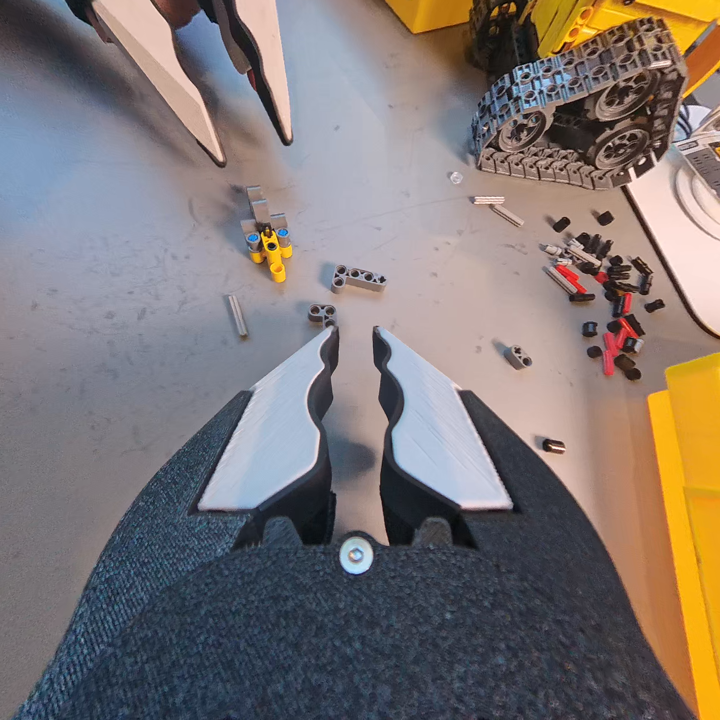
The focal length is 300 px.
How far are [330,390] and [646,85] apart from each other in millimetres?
268

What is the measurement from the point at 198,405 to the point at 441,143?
24.5 cm

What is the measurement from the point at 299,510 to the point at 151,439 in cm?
10.8

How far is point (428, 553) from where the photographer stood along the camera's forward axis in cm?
5.2

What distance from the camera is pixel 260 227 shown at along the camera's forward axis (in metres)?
0.162

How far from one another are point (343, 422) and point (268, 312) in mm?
73

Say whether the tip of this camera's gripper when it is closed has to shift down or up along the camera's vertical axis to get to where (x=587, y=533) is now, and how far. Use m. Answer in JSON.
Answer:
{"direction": "down", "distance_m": 0.048}

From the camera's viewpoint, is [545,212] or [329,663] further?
[545,212]

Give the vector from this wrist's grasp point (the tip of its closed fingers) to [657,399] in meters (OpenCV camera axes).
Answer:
(0.182, 0.039, 0.032)

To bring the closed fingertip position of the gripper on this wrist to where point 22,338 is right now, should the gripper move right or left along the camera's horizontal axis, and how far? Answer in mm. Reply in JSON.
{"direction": "left", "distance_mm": 159}

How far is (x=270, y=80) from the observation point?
15.3 centimetres

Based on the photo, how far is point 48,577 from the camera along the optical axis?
12.0 centimetres

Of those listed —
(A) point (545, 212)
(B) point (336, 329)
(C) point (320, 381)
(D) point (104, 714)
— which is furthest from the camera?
(A) point (545, 212)

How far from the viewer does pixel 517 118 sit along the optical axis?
20.3cm

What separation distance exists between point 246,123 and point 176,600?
0.253 m

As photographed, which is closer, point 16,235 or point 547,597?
point 547,597

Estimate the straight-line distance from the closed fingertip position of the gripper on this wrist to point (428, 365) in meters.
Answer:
0.055

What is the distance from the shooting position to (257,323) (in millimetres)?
164

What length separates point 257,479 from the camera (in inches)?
2.69

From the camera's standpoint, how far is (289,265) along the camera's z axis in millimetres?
177

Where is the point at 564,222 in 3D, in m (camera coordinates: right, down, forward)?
(0.145, -0.097, 0.214)

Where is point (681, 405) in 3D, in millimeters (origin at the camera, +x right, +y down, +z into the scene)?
(167, 24, 157)

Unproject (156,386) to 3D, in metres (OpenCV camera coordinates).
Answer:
(-0.099, 0.013, 0.147)

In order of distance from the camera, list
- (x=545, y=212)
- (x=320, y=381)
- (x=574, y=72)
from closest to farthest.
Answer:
(x=320, y=381) → (x=574, y=72) → (x=545, y=212)

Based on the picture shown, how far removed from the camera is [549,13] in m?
0.194

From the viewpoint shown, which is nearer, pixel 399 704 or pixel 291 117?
pixel 399 704

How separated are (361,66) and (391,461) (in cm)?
30.2
